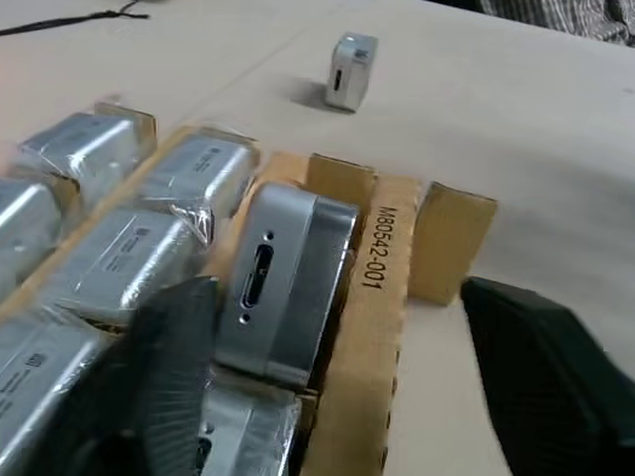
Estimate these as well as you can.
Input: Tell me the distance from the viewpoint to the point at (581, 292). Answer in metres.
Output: I'd say 0.213 metres.
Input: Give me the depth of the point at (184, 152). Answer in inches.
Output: I'd estimate 6.5 inches.
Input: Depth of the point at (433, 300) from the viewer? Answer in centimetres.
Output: About 19.4 centimetres.
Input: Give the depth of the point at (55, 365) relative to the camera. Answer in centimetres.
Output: 9.5 centimetres from the camera.
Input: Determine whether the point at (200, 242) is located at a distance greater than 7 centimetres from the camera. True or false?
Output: True
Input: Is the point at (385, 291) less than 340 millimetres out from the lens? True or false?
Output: True
